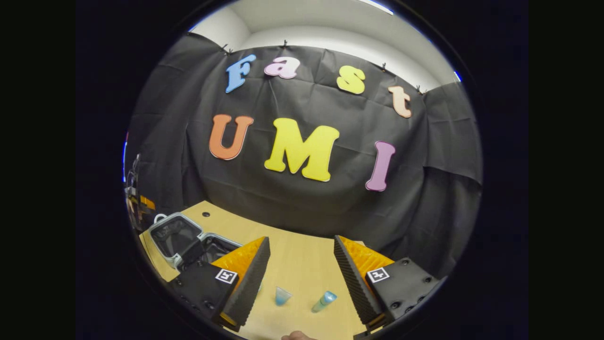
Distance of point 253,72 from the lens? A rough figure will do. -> 0.81 metres.
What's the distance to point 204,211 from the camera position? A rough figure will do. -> 0.79 metres.
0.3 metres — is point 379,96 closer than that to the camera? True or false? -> False.
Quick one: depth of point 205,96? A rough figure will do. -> 0.91 metres.
